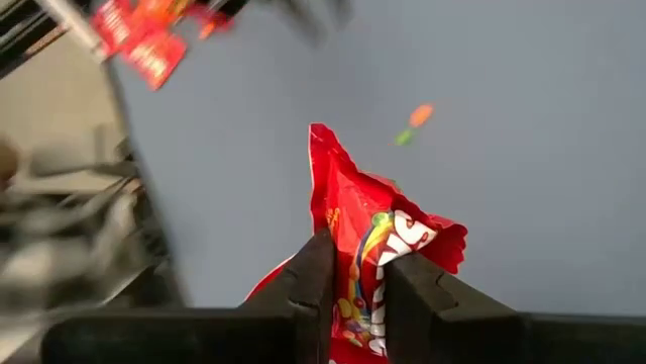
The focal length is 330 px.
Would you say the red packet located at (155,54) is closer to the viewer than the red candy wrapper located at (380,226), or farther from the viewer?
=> farther
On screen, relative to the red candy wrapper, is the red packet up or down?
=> up
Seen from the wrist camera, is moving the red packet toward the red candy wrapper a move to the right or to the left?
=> right
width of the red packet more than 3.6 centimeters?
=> yes
